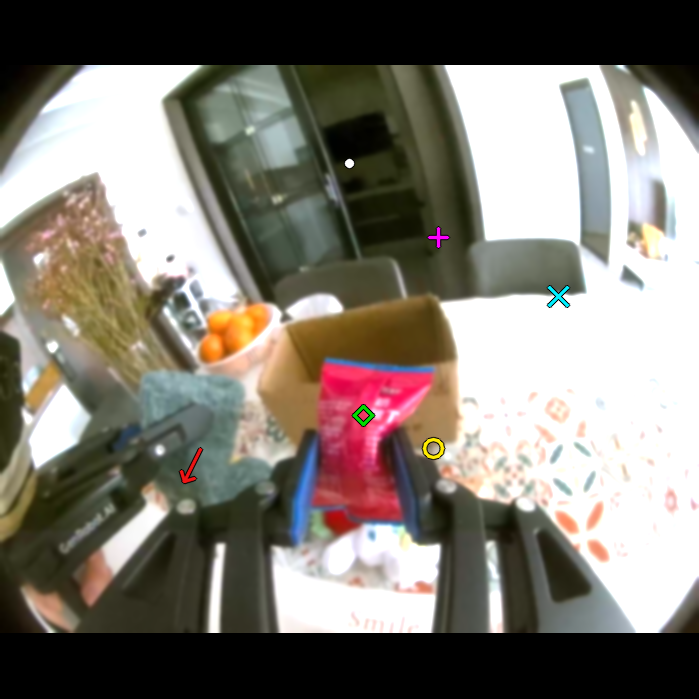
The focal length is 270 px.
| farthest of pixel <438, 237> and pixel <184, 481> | pixel <438, 237> |
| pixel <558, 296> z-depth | 19.7 in |
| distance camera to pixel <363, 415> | 4.3 in |
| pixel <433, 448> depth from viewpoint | 13.9 in |
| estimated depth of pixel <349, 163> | 49.2 in |
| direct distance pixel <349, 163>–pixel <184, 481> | 66.2 in |
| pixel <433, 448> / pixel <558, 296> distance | 19.8 in |
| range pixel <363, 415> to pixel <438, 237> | 64.5 in |
